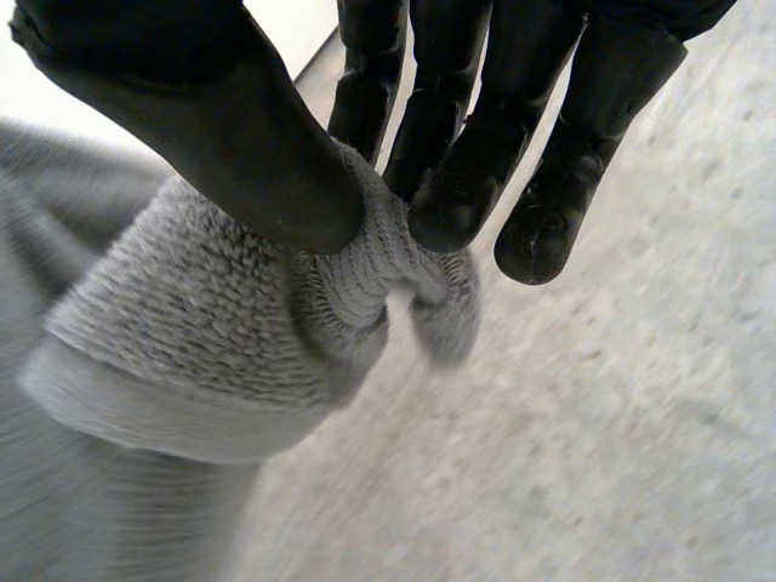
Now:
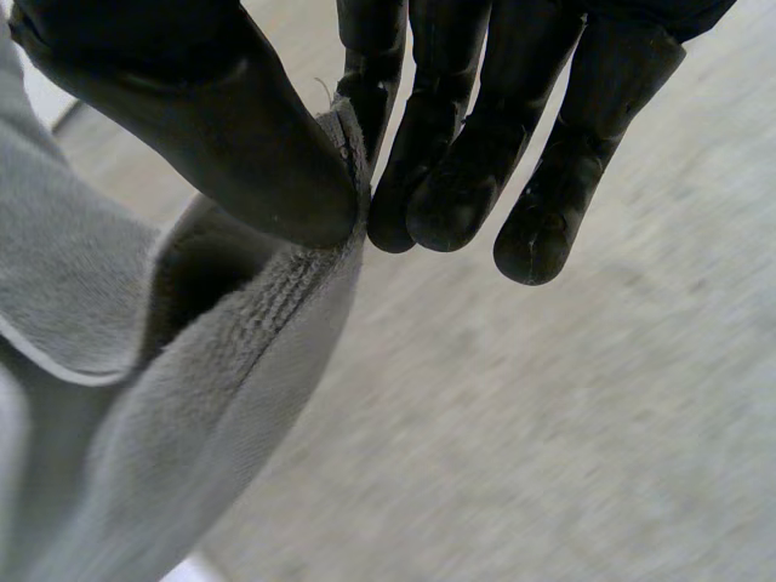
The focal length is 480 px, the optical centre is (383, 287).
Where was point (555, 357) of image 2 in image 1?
[639, 515]
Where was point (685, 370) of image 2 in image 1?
out of view
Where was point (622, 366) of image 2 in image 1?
[720, 525]
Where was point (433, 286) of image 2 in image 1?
[492, 441]
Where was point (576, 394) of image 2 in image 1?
[672, 561]
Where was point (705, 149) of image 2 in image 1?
[755, 271]
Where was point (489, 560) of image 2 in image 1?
out of view
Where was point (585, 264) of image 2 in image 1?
[651, 406]
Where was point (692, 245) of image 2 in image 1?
[768, 376]
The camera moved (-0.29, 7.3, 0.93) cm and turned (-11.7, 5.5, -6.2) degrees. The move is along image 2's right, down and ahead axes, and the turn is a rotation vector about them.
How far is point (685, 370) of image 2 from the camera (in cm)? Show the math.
Match in image 1: out of view, so can't triangulate
Estimated depth ≈ 49.5 cm
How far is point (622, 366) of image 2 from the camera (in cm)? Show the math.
Match in image 1: (720, 525)
Lens distortion: small
Without the rotation = (720, 525) rotated by (11.7, -5.5, 6.2) degrees = (614, 431)
Shift in y = 431 - 366 = 65 px
Pixels from centre = 431 - 287 = 144 px
Depth = (focal length × move down - pixels from centre × move ahead) / shift = (480 × 7.3 - 144 × 0.93) / 65 = (3504 - 133.92) / 65 = 3370.08 / 65 = 51.8 cm
